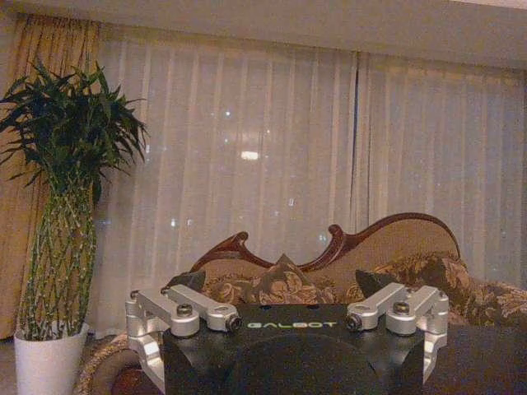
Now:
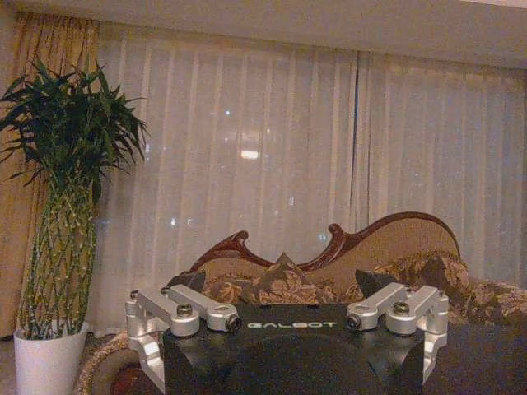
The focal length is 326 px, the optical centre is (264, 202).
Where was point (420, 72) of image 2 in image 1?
[420, 72]
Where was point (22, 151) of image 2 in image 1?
[22, 152]
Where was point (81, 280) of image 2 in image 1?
[82, 281]
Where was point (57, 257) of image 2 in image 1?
[57, 258]
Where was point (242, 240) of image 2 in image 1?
[242, 241]
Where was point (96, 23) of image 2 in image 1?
[97, 24]
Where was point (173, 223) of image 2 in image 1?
[173, 224]
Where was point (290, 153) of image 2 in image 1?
[290, 154]
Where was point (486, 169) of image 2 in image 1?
[486, 170]
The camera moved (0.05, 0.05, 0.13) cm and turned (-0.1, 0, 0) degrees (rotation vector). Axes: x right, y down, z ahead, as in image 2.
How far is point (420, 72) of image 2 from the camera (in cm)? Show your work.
Match in image 1: (420, 72)
Lens distortion: small
Without the rotation = (420, 72) rotated by (0.1, 0, 0) degrees = (420, 71)
Parallax in y = 71 - 72 = -1 px, too small to triangulate
Estimated depth ~ 276.7 cm
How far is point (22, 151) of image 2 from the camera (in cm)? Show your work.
Match in image 1: (22, 152)
Lens distortion: small
Without the rotation = (22, 152) rotated by (0.1, 0, 0) degrees = (22, 151)
Parallax in x = 22 - 22 = 0 px, too small to triangulate
Estimated depth ~ 227.3 cm
